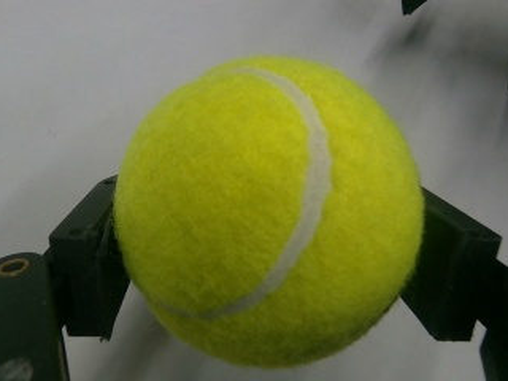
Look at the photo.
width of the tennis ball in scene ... 4.6 cm.
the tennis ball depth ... 4.3 cm.
